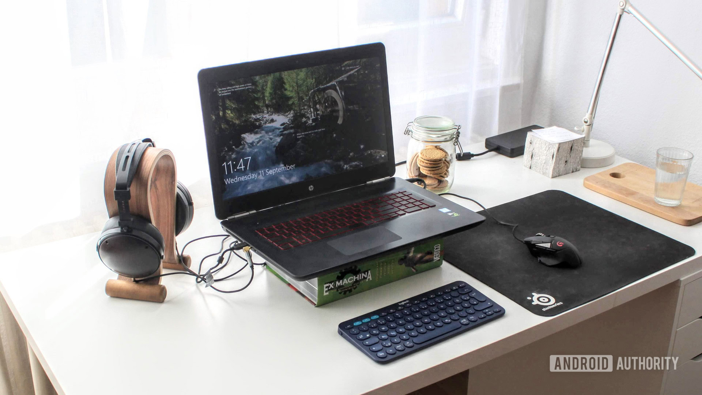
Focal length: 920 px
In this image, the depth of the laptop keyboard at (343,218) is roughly 1.66 m.
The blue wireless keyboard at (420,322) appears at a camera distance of 1.47 m.
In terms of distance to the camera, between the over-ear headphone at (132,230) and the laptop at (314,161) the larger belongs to the laptop.
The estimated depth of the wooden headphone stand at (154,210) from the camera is 1.59 m.
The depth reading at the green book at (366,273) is 1.56 m.
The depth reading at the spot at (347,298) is 1.55 m.
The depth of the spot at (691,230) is 1.77 m.
